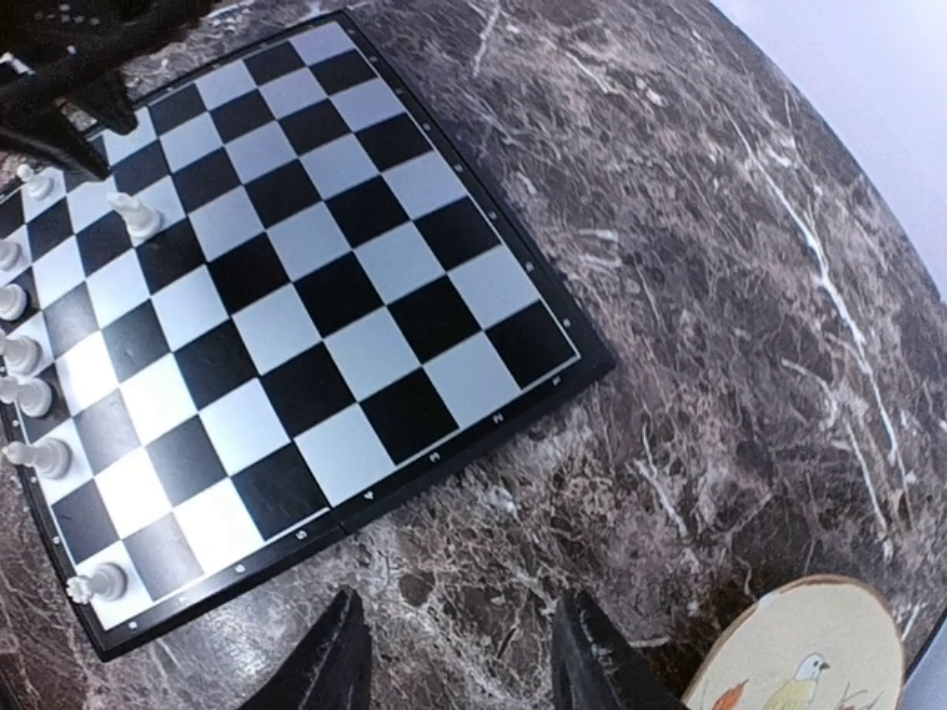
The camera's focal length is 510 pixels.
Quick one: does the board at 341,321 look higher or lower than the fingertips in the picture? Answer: Higher
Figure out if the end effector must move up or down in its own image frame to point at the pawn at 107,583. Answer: Down
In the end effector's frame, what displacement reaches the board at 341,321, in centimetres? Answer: Left by 5.3 cm / up by 0.7 cm / forward by 14.1 cm
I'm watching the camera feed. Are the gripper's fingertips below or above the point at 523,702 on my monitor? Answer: Above
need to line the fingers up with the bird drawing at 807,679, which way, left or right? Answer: Right
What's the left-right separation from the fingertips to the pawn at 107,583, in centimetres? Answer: Left by 15.3 cm
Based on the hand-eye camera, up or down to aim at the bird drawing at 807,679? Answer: Down
